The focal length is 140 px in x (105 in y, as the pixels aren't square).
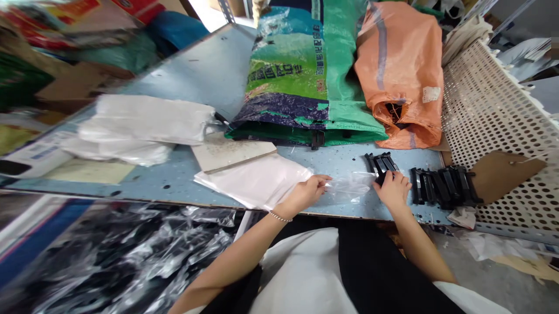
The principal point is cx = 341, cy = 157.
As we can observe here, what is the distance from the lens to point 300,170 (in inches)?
16.91

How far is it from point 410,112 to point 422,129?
12.1 cm

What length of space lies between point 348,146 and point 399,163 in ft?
0.759

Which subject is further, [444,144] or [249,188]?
[444,144]

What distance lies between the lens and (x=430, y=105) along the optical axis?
59.8 cm

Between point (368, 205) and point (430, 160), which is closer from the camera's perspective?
point (368, 205)

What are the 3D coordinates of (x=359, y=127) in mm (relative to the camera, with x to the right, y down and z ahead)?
(60, -130, 456)

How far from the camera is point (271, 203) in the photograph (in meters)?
0.376

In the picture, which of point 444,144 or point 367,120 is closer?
point 367,120

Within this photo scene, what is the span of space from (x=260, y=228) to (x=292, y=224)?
0.969 feet

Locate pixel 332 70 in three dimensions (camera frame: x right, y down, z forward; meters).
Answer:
(-0.035, -0.421, 0.507)

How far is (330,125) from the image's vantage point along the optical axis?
42.3cm

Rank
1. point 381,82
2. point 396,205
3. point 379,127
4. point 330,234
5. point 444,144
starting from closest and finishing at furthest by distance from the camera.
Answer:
1. point 396,205
2. point 330,234
3. point 379,127
4. point 381,82
5. point 444,144

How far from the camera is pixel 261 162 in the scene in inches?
16.23

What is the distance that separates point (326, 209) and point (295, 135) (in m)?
0.338

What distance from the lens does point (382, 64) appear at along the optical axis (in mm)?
526

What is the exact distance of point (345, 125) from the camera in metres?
0.435

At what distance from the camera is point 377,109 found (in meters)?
0.471

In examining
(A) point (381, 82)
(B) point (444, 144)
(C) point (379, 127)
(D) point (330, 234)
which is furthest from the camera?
(B) point (444, 144)

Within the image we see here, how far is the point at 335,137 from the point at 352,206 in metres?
0.332

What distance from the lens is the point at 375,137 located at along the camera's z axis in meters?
0.567

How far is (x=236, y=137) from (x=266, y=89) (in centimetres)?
22.5

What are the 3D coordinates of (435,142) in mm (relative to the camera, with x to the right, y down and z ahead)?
(424, -90, 621)
